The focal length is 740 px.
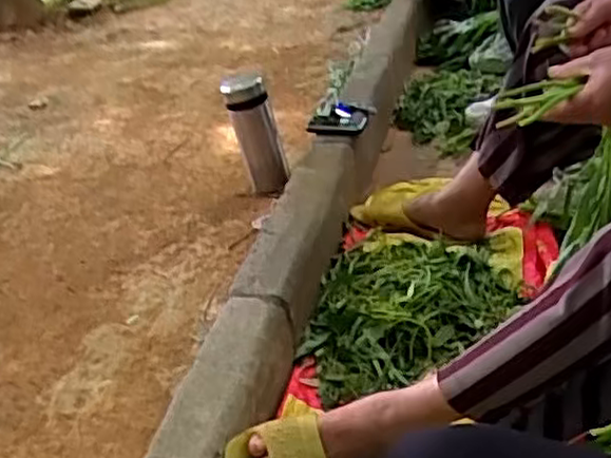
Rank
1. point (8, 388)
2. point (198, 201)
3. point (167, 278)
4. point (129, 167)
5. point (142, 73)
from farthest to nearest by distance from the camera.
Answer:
point (142, 73) > point (129, 167) > point (198, 201) > point (167, 278) > point (8, 388)

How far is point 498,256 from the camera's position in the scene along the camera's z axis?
1.24 m

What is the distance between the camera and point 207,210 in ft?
4.91

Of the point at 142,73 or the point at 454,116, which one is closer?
the point at 454,116

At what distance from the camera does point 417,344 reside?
3.600 feet

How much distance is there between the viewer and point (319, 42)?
234.8 cm

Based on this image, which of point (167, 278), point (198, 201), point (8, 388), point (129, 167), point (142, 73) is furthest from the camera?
point (142, 73)

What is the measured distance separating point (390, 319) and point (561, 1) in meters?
0.53

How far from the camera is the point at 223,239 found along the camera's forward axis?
1.41 meters

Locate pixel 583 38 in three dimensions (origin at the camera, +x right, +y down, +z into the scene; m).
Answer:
(0.362, -0.249, 0.940)

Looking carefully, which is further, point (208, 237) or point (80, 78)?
point (80, 78)

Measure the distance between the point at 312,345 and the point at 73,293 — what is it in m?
0.46

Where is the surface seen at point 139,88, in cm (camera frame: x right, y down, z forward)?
(-48.5, -41.6, 224.0)

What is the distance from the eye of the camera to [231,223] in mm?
1445

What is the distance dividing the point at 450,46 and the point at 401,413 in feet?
4.95

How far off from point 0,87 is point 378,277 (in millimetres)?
1856

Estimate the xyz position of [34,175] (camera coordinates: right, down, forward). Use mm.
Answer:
(-637, -126, 1822)

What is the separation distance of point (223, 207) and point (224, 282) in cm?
25.9

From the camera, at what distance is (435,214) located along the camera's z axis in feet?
4.34

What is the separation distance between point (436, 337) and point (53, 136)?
131.8 cm

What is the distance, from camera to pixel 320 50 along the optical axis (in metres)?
2.29

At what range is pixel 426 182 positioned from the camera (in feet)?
4.80
